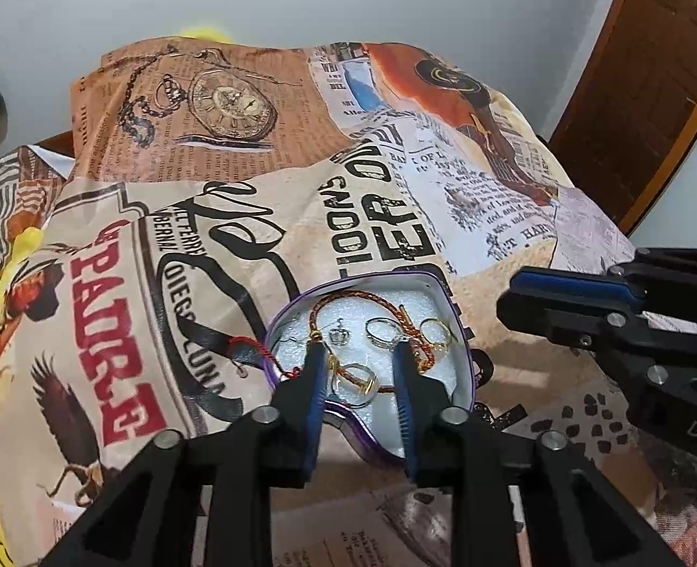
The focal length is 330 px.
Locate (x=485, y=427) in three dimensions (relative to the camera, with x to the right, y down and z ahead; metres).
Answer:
(0.035, 0.037, 0.073)

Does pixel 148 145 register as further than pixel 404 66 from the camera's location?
No

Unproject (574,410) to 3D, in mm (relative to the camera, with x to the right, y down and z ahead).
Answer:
(118, 69, 134)

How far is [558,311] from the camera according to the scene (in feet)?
0.334

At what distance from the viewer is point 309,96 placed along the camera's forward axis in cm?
46.8

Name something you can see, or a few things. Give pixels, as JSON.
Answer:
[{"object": "gold ring", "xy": [356, 380]}, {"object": "braided bracelet", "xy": [361, 300]}]

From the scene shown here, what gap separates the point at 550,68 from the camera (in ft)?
4.500

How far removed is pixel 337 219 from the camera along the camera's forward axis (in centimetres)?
22.5

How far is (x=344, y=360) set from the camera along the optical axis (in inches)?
6.08

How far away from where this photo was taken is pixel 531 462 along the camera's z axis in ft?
0.207

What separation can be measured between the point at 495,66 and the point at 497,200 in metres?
1.623

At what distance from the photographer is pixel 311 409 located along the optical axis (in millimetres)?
87

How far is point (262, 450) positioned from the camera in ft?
0.233

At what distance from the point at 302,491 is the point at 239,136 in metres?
0.384

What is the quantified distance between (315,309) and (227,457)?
0.355ft

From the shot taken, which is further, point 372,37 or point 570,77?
point 570,77

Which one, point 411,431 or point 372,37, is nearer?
point 411,431

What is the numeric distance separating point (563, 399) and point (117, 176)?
0.427m
